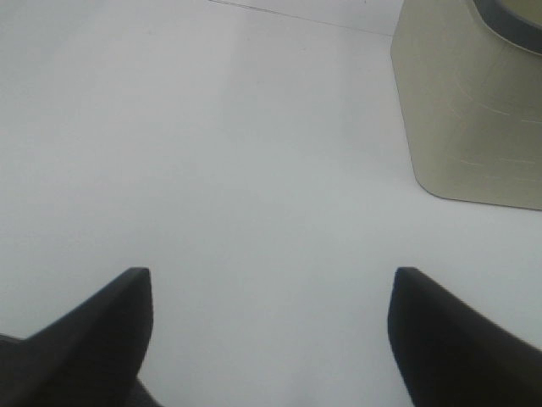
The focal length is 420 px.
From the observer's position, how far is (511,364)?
0.238 ft

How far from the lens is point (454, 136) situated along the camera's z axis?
1.165 feet

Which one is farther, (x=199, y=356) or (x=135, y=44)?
(x=135, y=44)

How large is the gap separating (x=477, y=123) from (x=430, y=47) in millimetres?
106

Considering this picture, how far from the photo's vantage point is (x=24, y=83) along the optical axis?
1.552 feet

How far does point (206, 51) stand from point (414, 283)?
1.655 feet

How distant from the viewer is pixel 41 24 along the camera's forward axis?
21.92 inches

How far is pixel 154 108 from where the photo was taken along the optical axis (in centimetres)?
46.5

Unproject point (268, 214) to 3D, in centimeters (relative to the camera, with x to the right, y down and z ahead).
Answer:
(-0.3, 2.4, 38.1)

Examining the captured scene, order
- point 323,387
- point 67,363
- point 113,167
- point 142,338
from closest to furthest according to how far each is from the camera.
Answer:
point 67,363 < point 142,338 < point 323,387 < point 113,167

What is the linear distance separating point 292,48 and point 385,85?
13.5 centimetres

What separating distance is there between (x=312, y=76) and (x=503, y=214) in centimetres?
26.8

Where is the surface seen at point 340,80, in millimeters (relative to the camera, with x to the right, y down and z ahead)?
(88, -136, 534)

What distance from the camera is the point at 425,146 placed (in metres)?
0.403

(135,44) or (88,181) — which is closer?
(88,181)

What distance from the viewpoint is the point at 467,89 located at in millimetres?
323

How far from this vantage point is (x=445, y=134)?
1.195ft

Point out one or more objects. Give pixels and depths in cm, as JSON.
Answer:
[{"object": "beige fabric box", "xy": [475, 102], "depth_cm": 32.2}]
